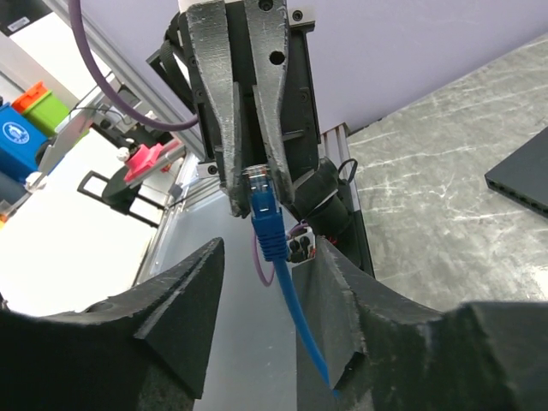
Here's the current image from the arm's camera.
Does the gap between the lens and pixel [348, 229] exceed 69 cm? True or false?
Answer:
False.
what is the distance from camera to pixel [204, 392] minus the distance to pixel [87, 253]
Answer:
-153.9 cm.
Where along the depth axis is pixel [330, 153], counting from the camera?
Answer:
69.6 cm.
